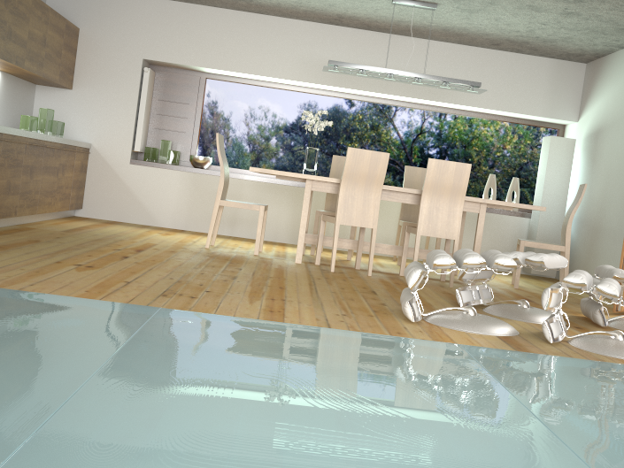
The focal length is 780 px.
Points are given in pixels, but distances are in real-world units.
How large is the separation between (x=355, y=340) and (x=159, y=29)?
19.5 feet

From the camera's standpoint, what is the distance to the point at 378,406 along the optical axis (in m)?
2.48

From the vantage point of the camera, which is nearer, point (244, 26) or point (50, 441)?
point (50, 441)

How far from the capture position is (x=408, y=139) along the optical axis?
9106mm

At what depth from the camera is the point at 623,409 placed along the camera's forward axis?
287 centimetres

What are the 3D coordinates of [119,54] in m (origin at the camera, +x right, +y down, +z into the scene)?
(-2.08, -1.94, 8.52)

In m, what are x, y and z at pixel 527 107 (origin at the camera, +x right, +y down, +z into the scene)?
(2.41, -1.42, 8.69)

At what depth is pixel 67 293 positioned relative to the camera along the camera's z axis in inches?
150

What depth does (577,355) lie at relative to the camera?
3.91 m

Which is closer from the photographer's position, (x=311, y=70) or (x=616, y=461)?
(x=616, y=461)

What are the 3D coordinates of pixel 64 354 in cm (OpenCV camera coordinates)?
(-82, 40, 264)

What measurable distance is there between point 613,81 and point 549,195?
1346 millimetres

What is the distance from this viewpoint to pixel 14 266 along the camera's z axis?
4.42m

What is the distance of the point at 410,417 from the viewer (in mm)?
2409

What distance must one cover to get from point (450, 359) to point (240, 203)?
383 centimetres

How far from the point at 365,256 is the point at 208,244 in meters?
2.09

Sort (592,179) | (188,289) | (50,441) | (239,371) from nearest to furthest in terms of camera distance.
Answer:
(50,441) → (239,371) → (188,289) → (592,179)

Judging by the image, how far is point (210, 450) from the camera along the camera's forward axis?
74.9 inches

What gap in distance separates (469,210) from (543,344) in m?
2.64

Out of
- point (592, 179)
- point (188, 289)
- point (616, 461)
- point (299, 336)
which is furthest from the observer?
point (592, 179)

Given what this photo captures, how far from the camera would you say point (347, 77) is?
8.62m

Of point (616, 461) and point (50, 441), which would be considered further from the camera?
point (616, 461)

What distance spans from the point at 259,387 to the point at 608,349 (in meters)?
2.28
